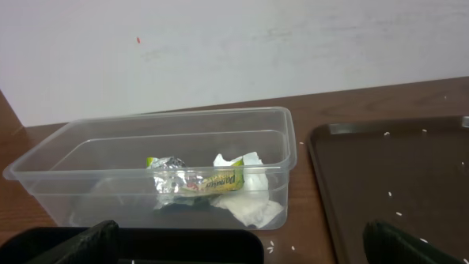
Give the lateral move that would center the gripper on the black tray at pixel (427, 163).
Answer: 10.1in to the right.
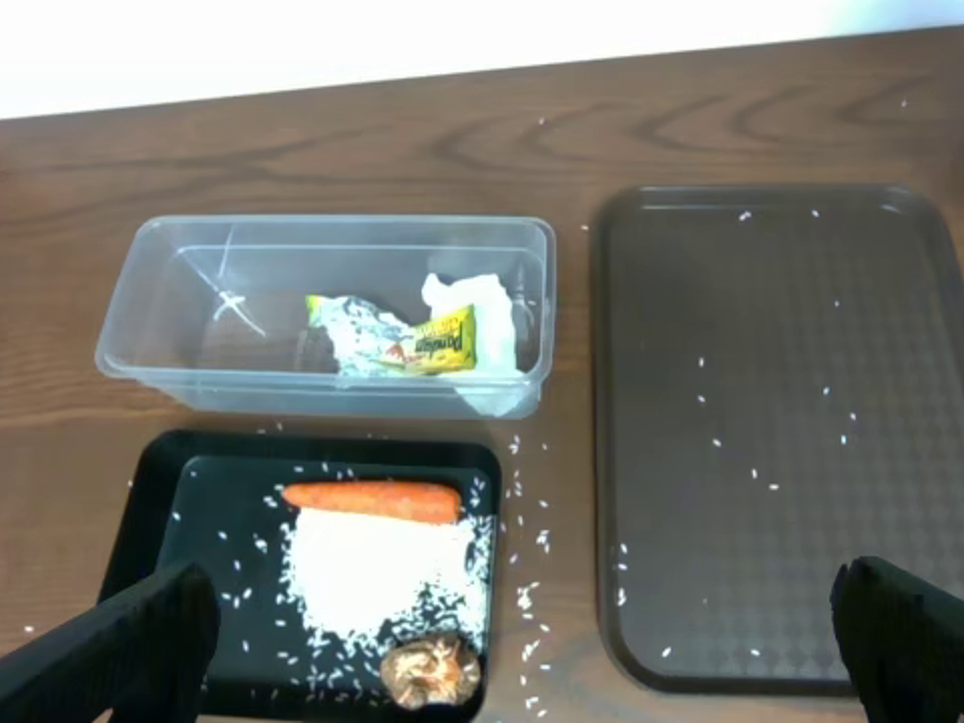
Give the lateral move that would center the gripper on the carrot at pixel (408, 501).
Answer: 3.3in to the left.
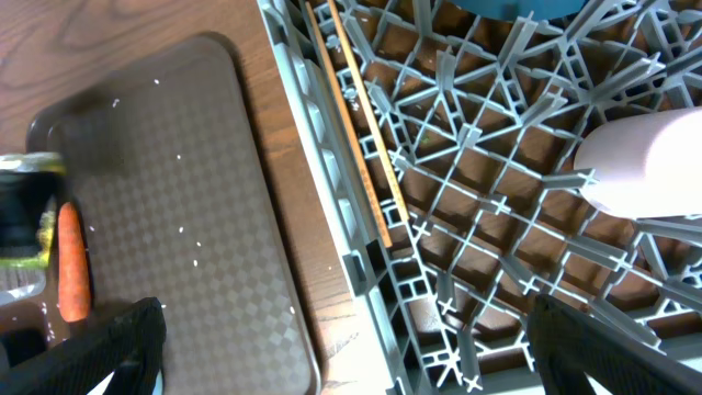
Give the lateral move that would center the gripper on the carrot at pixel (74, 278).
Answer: 12.5in to the left.
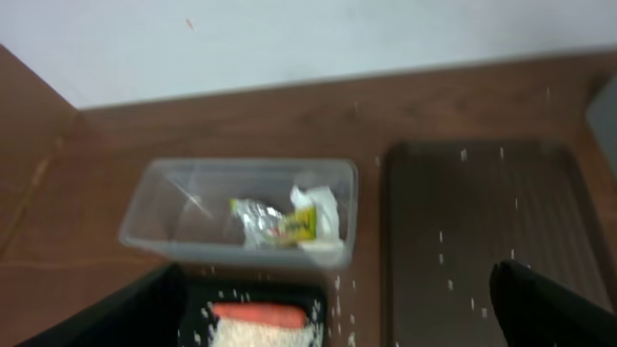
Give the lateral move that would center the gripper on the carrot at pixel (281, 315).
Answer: 2.9in to the left.
